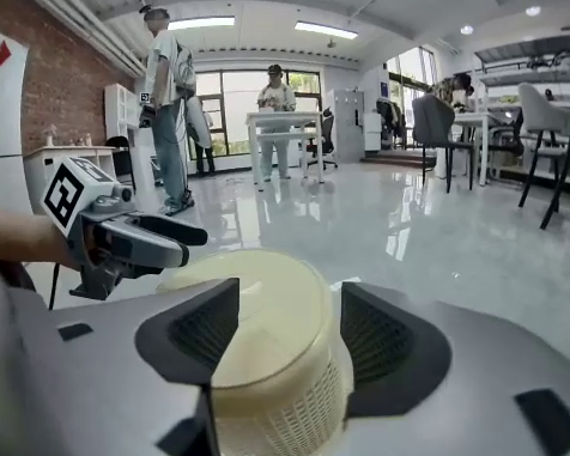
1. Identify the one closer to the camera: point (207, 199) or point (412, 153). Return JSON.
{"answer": "point (207, 199)"}
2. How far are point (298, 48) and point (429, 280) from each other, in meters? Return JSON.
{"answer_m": 4.98}
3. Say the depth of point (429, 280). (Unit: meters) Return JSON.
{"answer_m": 0.46}
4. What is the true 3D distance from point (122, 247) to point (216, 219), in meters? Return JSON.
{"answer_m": 1.06}
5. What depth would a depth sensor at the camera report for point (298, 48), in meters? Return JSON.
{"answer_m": 2.97}
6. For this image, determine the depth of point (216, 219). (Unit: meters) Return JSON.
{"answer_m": 1.16}
